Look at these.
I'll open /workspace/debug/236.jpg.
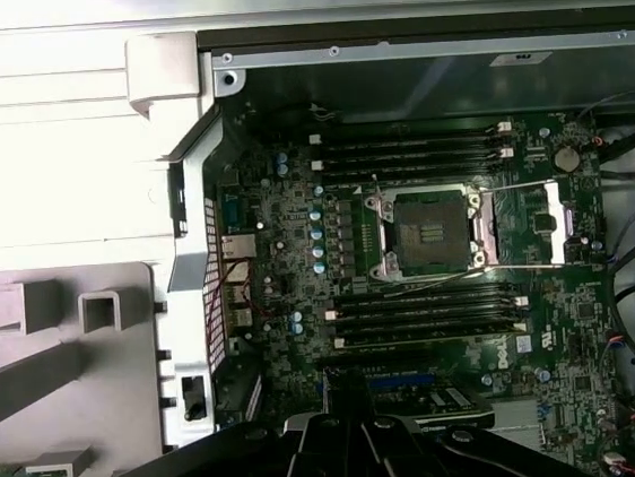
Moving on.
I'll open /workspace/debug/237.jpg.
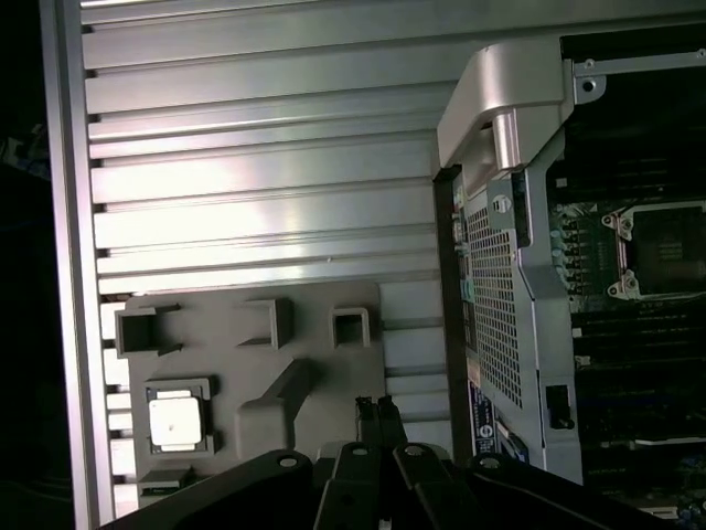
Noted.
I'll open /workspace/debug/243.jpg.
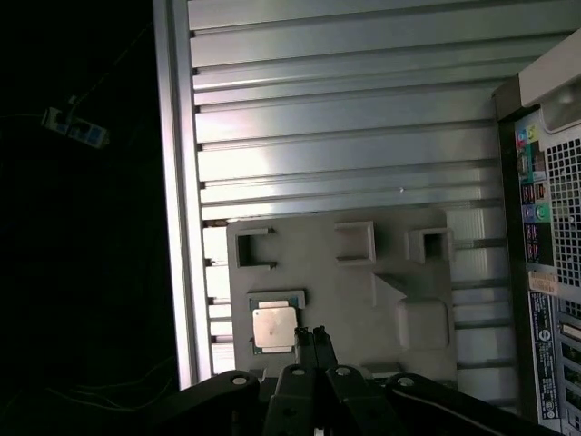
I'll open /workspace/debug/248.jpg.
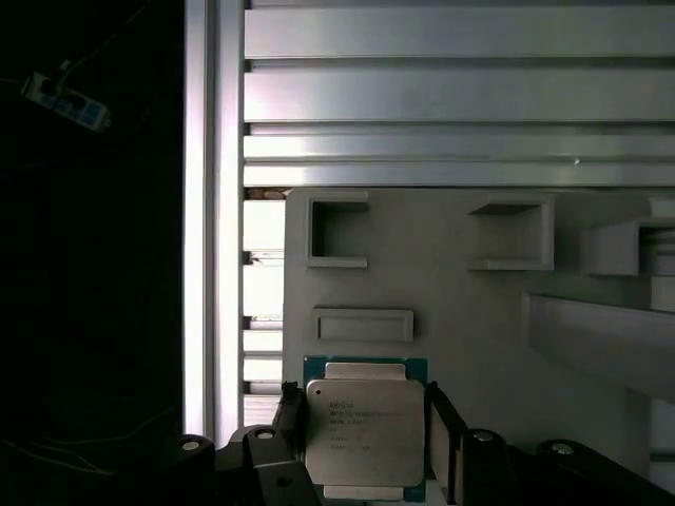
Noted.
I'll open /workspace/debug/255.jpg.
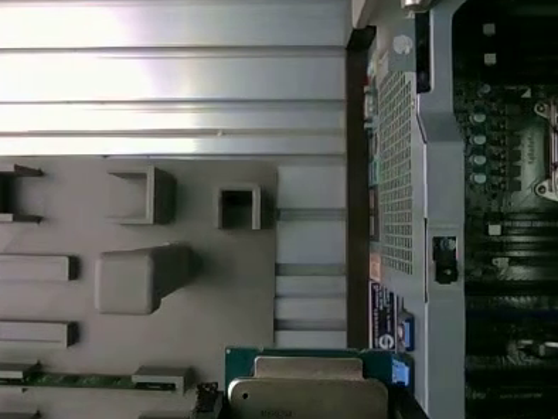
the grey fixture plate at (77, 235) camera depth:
0.401 meters
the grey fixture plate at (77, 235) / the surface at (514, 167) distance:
0.309 meters
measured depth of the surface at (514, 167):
0.381 meters
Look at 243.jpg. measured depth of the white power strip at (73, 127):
1.227 meters
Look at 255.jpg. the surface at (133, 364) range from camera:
0.399 meters
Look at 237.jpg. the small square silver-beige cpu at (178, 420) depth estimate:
0.356 meters
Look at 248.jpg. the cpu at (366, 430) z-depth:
0.143 meters
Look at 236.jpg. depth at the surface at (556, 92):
0.311 meters
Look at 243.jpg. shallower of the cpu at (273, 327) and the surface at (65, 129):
the cpu at (273, 327)
